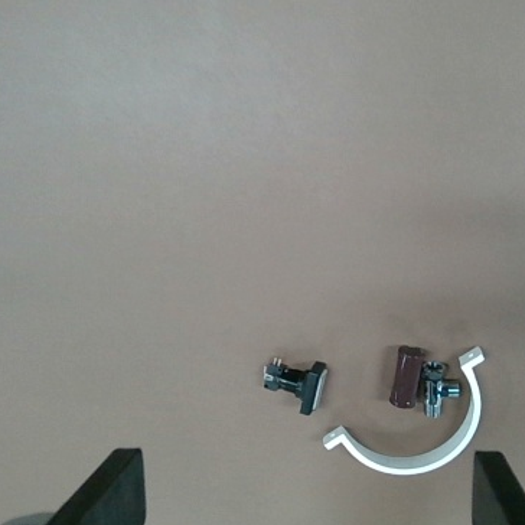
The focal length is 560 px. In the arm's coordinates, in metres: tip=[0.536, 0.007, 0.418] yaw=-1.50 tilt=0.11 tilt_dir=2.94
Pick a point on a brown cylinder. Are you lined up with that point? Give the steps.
Brown cylinder: pixel (411, 358)
Where the gripper would land: (345, 251)
Offset right in the picture ≈ 0.067 m
Offset up in the picture ≈ -0.110 m
Picture right, in the arm's axes = (cos(yaw), sin(yaw)) = (cos(-1.50), sin(-1.50)) = (0.071, -0.997)
Picture up, in the arm's axes = (-sin(yaw), cos(yaw)) = (0.997, 0.071)
Move = offset right * picture right + offset up * picture up = 0.067 * (0.071, -0.997) + (-0.110) * (0.997, 0.071) = (-0.105, -0.075) m
Goal = tip + move = (0.536, 0.007) + (-0.105, -0.075) = (0.431, -0.068) m
Length of the move = sqrt((-0.105)^2 + (-0.075)^2) = 0.129 m
Lined up (within 0.02 m)? 0.129 >= 0.02, so no
